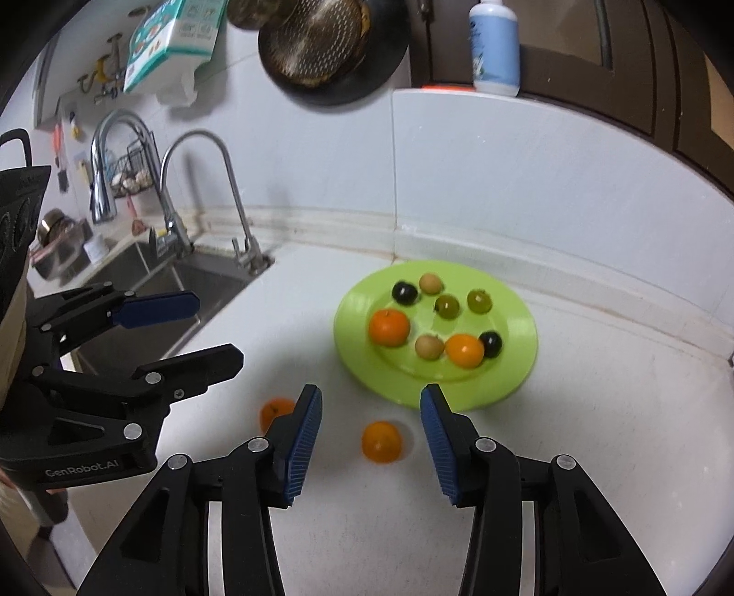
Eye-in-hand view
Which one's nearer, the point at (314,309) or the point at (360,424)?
The point at (360,424)

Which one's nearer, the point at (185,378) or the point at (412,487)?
The point at (185,378)

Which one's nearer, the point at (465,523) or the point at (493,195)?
The point at (465,523)

